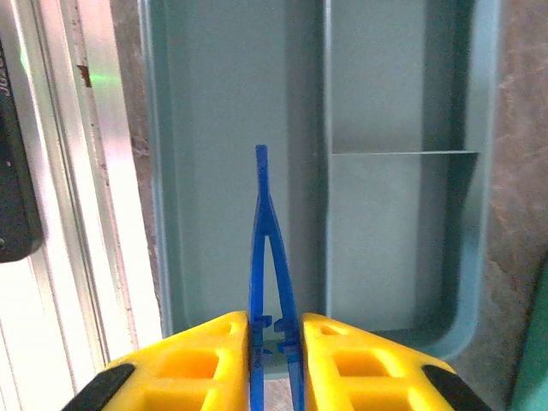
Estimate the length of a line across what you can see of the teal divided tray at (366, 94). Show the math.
Actual span ≈ 15.5 cm
Edge pixels: (153, 178), (488, 178)
Span in pixels = 488 − 153 = 335 px
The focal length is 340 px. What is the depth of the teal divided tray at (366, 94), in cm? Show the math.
Depth = focal length × actual span ÷ span in pixels = 340 × 15.5 ÷ 335 = 15.7 cm
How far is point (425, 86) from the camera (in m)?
0.176
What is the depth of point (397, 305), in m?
0.193
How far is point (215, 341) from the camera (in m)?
0.073
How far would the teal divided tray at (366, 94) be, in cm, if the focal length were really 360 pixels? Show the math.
Depth = focal length × actual span ÷ span in pixels = 360 × 15.5 ÷ 335 = 16.7 cm
